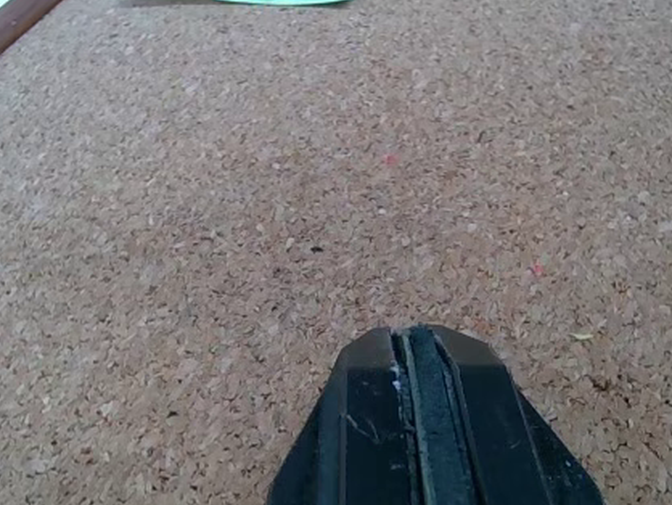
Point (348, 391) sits 7.8 centimetres from the camera.
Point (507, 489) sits 6.1 centimetres from the camera.
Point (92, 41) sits 20.8 centimetres from the camera.
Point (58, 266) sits 14.1 centimetres from the camera.
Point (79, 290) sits 13.5 centimetres from the camera.
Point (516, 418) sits 7.2 centimetres from the camera.
